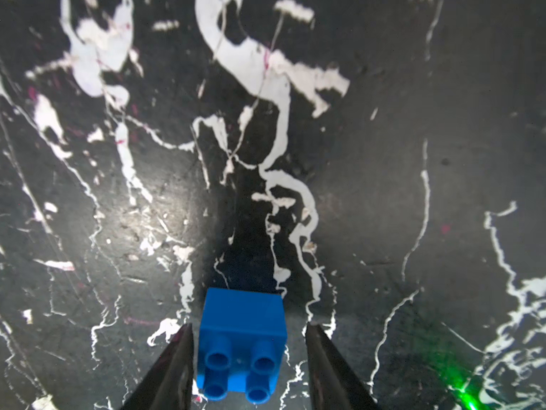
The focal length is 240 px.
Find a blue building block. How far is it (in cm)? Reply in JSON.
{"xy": [244, 336], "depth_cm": 8.4}
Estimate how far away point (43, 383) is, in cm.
12.3
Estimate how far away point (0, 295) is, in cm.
10.2
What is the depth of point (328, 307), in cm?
10.5
